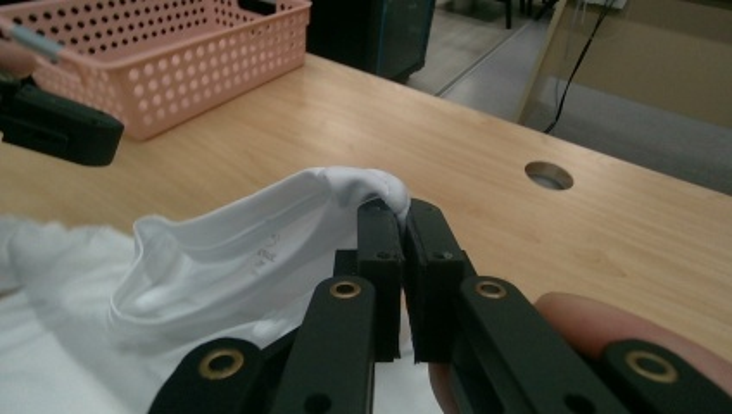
Taking depth into account, what's the distance between the spot at pixel 249,188 and the spot at pixel 560,263 in centimetres? Say it as you would aloud. twenty-seven centimetres
Of the spot at pixel 375,252 and the spot at pixel 249,188, which sits deeper in the scene? the spot at pixel 249,188
So how far away from us is the spot at pixel 487,190 in this picture in centimetres? Say it as you would aloud. thirty-seven centimetres
If you measured from the camera, would the spot at pixel 320,50 or the spot at pixel 560,263 be closer? the spot at pixel 560,263
Say which is nearer to the lens: the spot at pixel 694,338 or the spot at pixel 157,302. the spot at pixel 157,302
What distance is there between the spot at pixel 320,50 and the spot at pixel 694,338 in centimetres? Say it as you would aloud. one hundred sixty-two centimetres
Between the spot at pixel 157,302 and the spot at pixel 487,190, what's the distance in centimetres? Say it as you would aloud. twenty-nine centimetres
